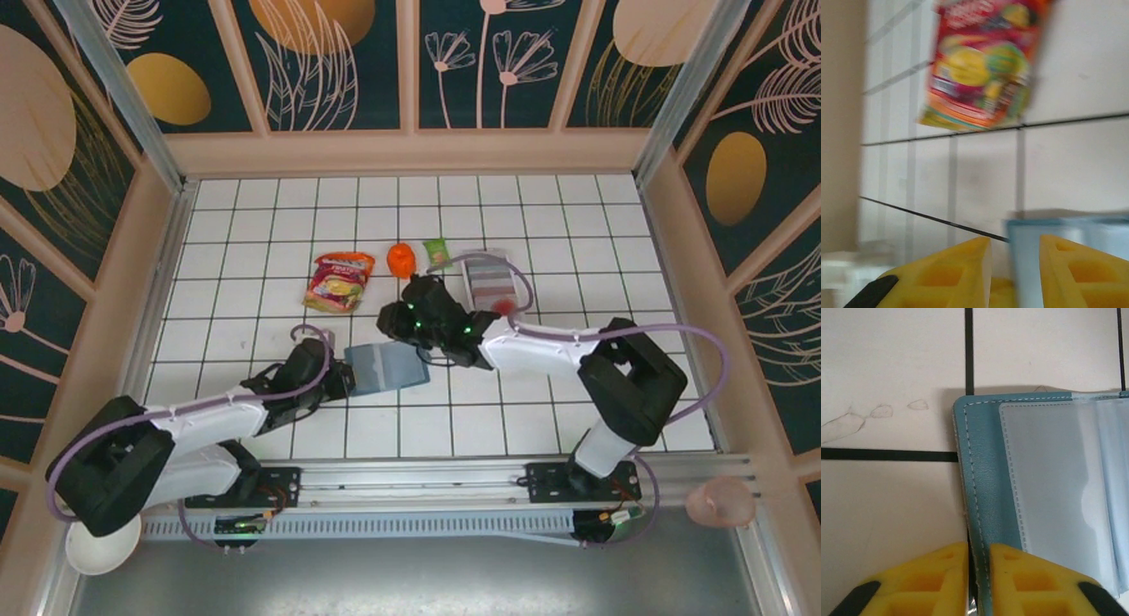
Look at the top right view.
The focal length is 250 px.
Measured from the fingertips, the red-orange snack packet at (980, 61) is 14.8 centimeters away.
